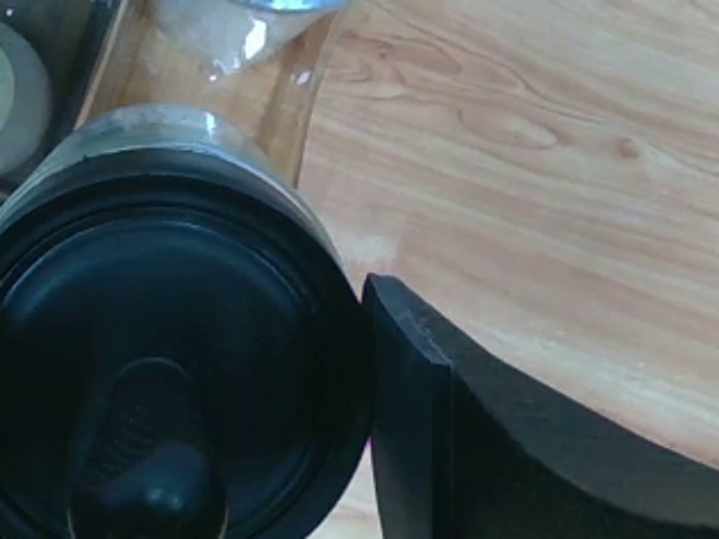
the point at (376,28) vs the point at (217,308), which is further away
point at (376,28)
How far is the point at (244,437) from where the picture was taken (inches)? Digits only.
5.3
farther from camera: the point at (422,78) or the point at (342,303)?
point at (422,78)
